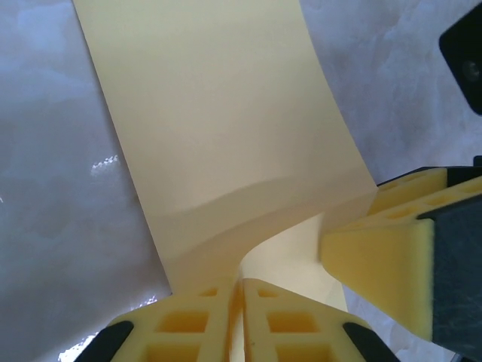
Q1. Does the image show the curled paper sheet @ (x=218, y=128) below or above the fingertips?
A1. Above.

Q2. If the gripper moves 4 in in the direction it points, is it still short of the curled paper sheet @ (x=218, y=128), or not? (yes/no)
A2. No.

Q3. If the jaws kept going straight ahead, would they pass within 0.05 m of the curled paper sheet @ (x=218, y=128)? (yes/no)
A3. Yes.

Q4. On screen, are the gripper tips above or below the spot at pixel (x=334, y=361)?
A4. Above.

